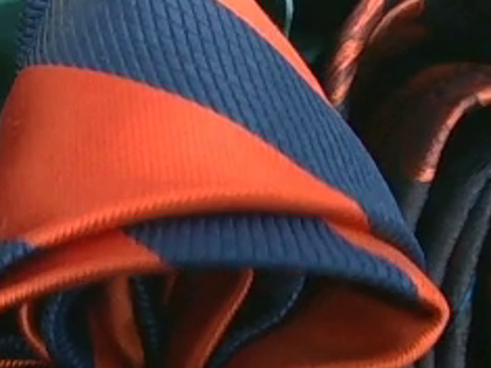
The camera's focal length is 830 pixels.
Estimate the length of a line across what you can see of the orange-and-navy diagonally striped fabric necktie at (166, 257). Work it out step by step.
Actual span ≈ 4.9 cm
Edges: (39, 367), (336, 112)
Span in pixels = √((336 − 39)² + (367 − 112)²) = 391 px
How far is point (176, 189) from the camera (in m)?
0.089
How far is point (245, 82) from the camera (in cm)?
9.9
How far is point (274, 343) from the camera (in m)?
0.103
